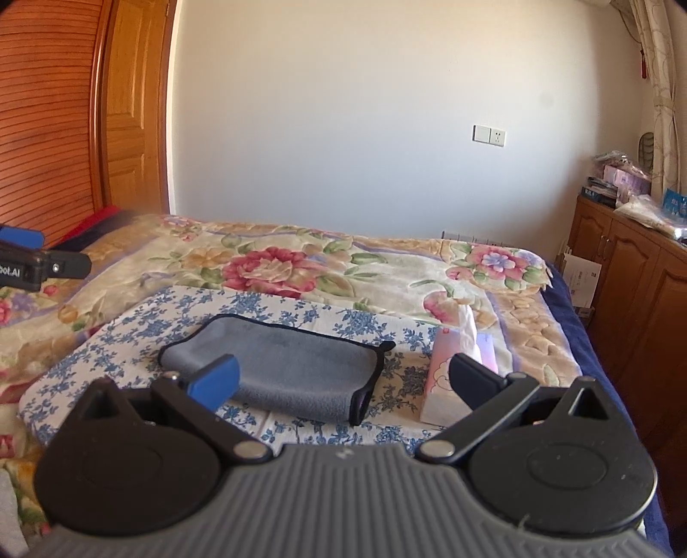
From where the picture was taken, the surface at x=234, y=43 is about 137.3 cm away.
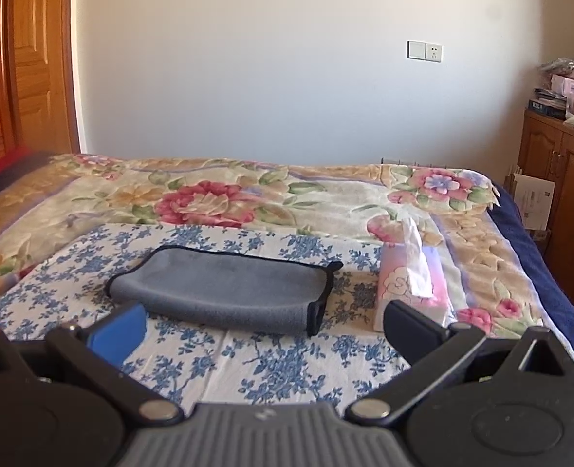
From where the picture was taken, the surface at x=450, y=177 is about 96.0 cm away.
